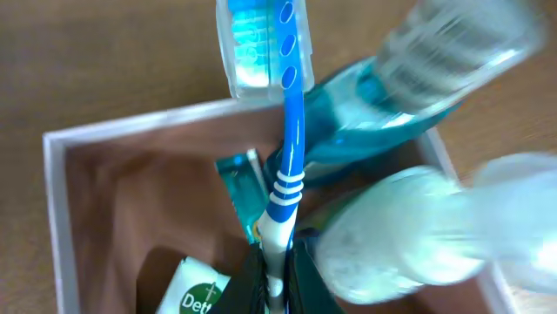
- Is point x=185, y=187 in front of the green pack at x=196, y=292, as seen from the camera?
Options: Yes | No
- No
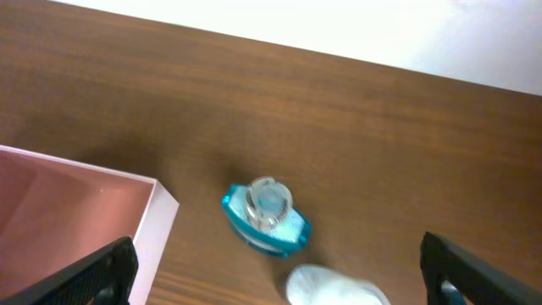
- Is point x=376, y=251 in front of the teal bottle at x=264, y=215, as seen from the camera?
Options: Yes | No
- No
